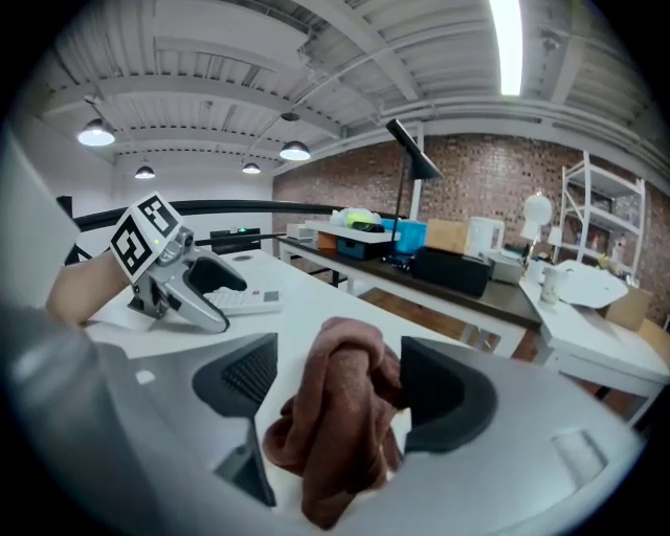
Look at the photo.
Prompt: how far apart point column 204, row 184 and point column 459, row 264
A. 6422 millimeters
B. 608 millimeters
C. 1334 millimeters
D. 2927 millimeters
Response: A.

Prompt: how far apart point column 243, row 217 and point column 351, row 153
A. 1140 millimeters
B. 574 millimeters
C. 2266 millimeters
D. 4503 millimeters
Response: D.

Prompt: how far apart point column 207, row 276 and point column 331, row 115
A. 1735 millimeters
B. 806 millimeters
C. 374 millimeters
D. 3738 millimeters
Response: D.

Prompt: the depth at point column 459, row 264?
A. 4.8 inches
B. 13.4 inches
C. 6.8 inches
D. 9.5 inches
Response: B.

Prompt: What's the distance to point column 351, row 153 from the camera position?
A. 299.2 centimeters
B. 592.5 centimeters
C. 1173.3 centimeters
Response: A.

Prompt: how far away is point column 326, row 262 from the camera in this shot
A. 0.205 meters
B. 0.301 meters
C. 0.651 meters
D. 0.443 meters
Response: C.

